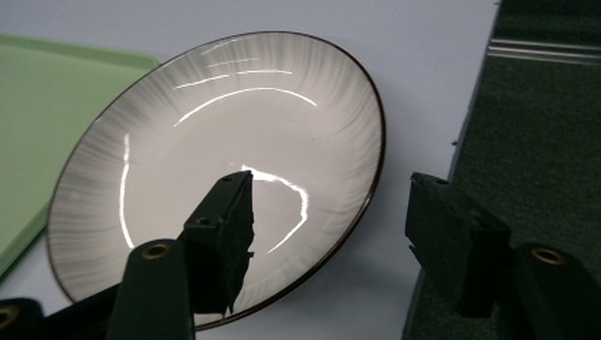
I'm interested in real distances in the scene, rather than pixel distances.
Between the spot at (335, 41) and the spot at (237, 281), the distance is 0.199 m.
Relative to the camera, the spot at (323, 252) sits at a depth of 0.136 m.
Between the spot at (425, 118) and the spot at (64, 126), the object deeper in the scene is the spot at (64, 126).
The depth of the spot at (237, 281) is 0.078 m.
